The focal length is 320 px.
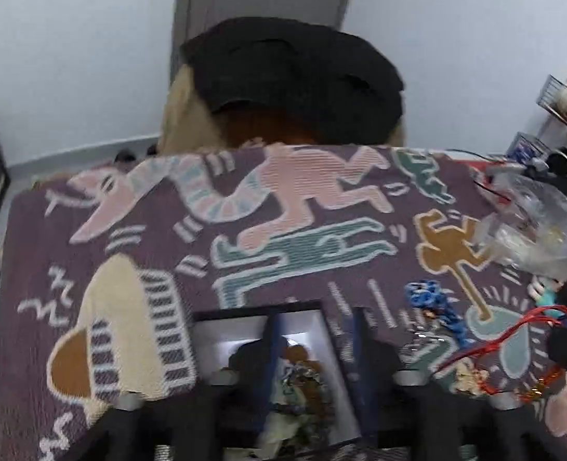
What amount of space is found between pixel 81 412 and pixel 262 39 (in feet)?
2.09

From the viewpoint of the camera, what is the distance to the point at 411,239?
1.339 feet

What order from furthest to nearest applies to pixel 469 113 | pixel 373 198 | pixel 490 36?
1. pixel 469 113
2. pixel 490 36
3. pixel 373 198

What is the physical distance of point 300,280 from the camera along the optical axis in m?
0.34

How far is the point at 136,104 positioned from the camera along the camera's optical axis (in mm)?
1442

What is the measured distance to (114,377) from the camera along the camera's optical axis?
22.7 centimetres

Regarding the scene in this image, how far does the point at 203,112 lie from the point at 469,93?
92.9 cm

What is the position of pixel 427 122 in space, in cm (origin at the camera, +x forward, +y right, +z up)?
(113.9, 57.1, 43.9)

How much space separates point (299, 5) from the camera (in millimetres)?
1352

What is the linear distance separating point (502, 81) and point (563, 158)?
0.42 metres

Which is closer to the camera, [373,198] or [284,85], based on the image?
[373,198]

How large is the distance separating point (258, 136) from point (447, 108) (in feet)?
2.70

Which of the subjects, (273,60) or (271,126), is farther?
(271,126)

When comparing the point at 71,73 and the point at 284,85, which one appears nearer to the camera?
the point at 284,85

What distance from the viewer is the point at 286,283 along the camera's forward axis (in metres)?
0.33

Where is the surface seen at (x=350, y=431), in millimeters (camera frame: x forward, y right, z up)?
(201, 46, -150)

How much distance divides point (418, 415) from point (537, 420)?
3.1 cm

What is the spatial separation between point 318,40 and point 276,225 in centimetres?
45.6

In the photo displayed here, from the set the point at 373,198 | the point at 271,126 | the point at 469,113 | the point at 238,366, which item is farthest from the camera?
the point at 469,113

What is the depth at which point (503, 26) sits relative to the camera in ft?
2.31

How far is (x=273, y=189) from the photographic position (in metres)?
0.43

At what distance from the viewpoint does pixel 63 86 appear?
1168mm

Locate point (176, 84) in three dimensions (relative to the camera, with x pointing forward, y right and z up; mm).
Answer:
(562, -216, 286)
